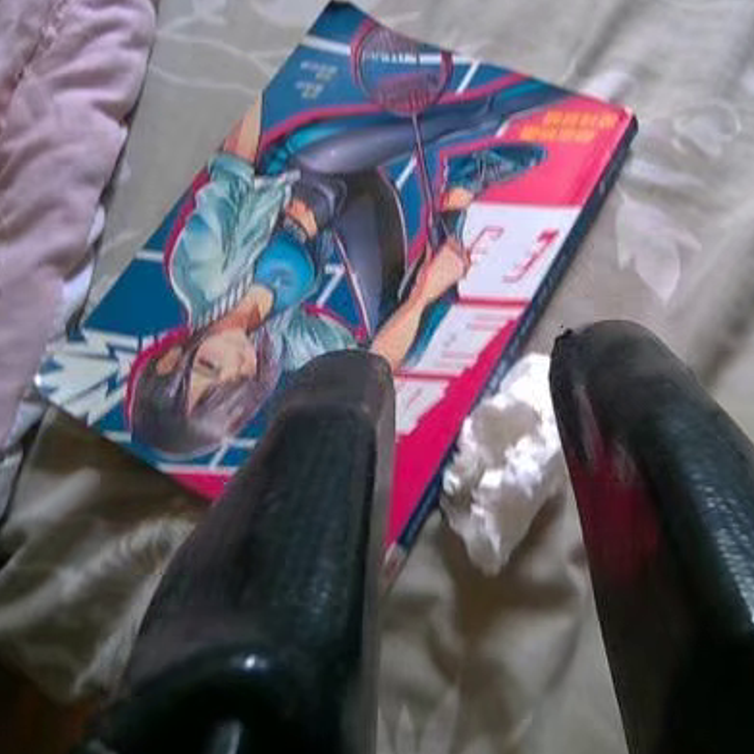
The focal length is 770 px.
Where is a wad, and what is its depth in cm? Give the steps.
Location: (500, 454)
Edges: (462, 425), (557, 495)
Size in the image = sqrt((557 - 462)^2 + (495 - 425)^2) = 118 px
Actual size: about 3.6 cm
Depth = focal length * actual size / size in the image = 770 * 3.6 / 118 = 23.5 cm
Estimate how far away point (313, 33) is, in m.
0.313
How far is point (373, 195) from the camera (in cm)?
28.4
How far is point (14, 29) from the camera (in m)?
0.302
